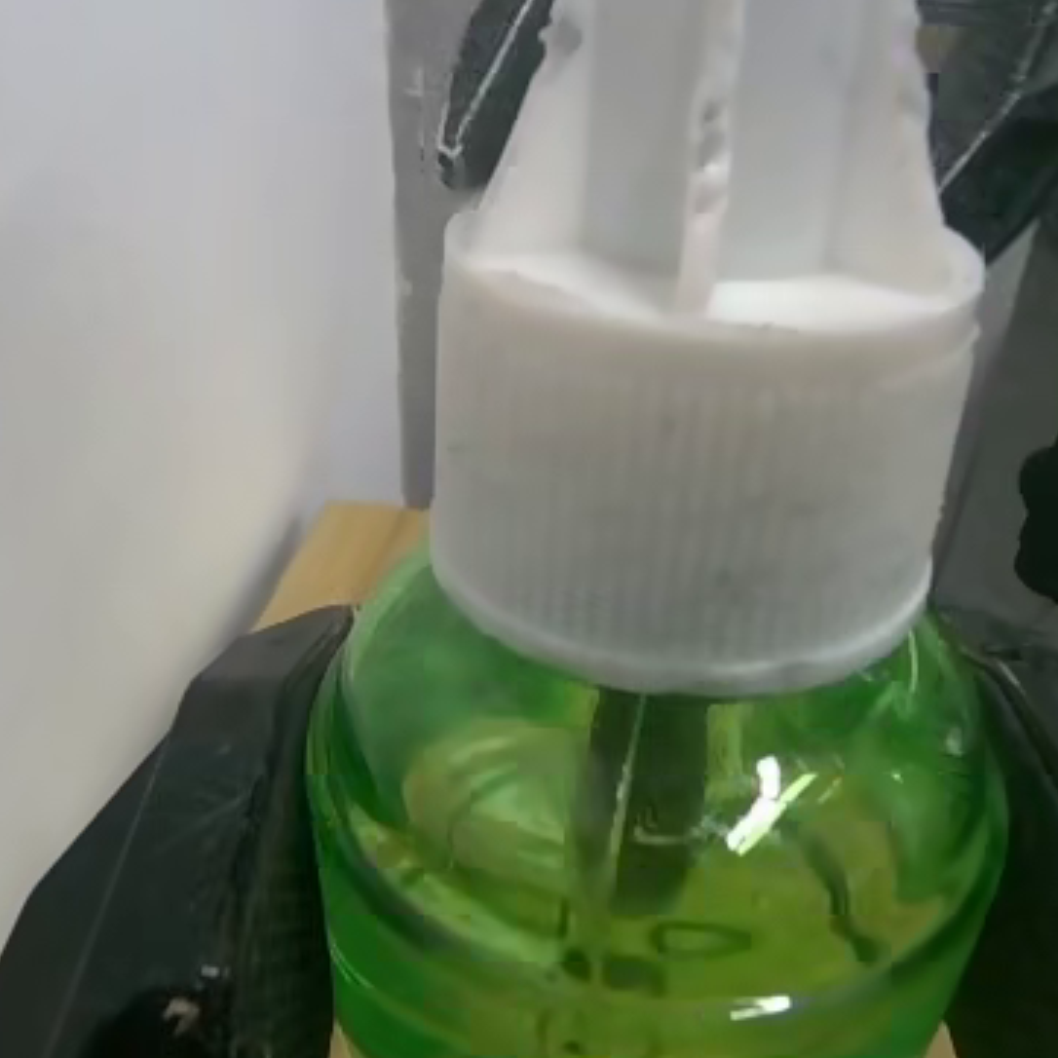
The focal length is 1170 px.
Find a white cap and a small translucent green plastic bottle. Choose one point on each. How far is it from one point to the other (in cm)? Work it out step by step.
White cap: at (708, 334), depth ≈ 5.5 cm
Small translucent green plastic bottle: at (571, 948), depth ≈ 6.4 cm
Offset across the image ≈ 3.3 cm
Depth offset = 6.4 - 5.5 = 0.9 cm
Distance = √(offset across the image² + depth offset²) = √(3.3² + 0.9²) = 3.4 cm
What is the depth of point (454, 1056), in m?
0.069
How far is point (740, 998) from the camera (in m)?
0.064
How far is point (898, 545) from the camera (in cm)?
6.1
